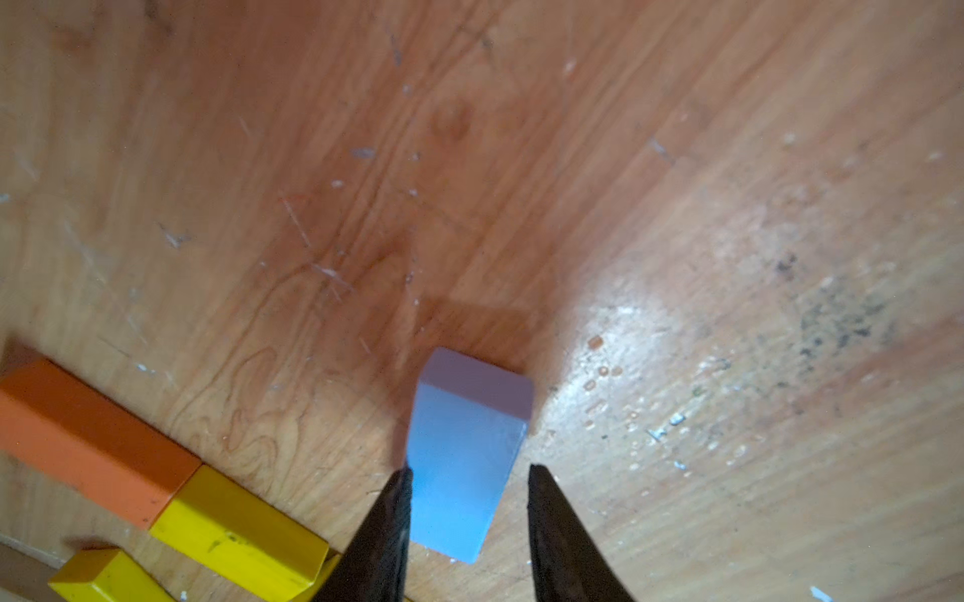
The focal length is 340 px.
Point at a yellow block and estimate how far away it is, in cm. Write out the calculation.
Pixel: (216, 523)
Edge pixels: (220, 574), (265, 502)
Size in pixels = √((265 − 220)² + (574 − 502)²) = 85 px
True size ≈ 3.2 cm
Depth = focal length × true size / size in pixels = 340 × 3.2 / 85 = 12.8 cm
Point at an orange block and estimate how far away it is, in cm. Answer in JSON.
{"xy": [148, 473], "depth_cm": 11.7}
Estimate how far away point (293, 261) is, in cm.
9.0
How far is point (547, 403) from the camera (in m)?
0.100
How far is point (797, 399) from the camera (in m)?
0.090
